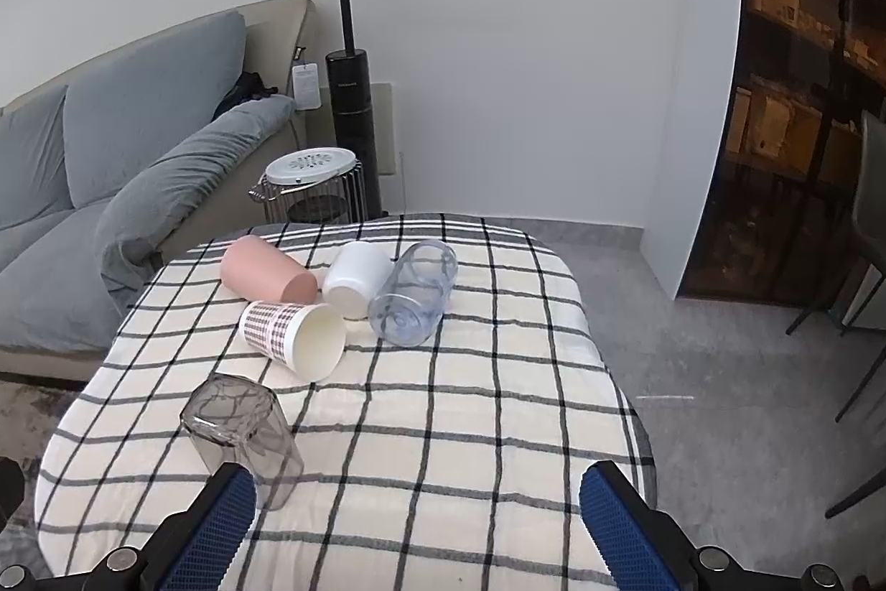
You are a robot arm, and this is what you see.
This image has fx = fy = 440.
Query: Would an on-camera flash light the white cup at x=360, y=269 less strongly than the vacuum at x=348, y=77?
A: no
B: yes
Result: A
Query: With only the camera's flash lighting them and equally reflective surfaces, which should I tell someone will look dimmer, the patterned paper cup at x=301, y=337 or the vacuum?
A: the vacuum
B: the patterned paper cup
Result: A
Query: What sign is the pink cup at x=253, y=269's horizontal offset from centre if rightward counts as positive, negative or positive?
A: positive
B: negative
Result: B
